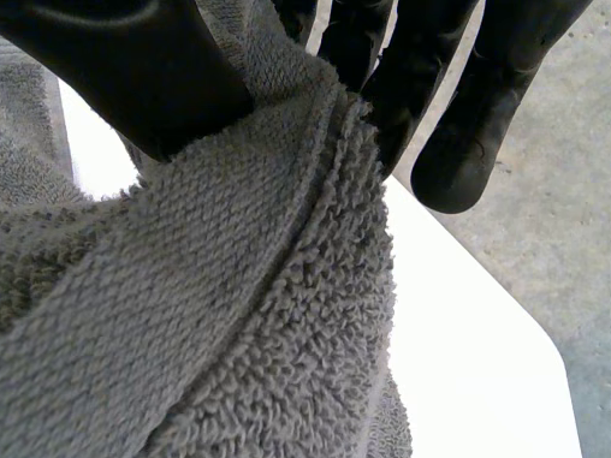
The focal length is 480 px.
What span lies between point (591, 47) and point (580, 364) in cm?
40.6

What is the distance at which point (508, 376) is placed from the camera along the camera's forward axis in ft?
1.51

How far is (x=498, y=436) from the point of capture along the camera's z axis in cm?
37.2

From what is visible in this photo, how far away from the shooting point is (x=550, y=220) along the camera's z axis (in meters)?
0.60

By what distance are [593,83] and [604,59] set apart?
2.7 cm

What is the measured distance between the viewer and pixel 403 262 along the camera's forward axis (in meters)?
0.48

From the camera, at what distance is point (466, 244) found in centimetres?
64.9

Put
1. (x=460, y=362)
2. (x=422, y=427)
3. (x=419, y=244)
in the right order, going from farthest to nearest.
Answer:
1. (x=419, y=244)
2. (x=460, y=362)
3. (x=422, y=427)

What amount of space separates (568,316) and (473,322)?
0.22m

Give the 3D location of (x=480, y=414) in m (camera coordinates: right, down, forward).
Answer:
(0.138, 0.146, 0.377)

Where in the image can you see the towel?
[183, 354]

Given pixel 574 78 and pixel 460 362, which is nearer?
pixel 460 362

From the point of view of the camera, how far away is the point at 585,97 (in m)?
0.55

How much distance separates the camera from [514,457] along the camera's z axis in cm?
36.9

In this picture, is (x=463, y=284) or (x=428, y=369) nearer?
(x=428, y=369)

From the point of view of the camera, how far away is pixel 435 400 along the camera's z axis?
348mm

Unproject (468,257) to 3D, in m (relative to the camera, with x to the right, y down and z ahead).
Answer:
(0.215, 0.038, 0.628)

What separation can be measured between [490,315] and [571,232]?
16.7 centimetres
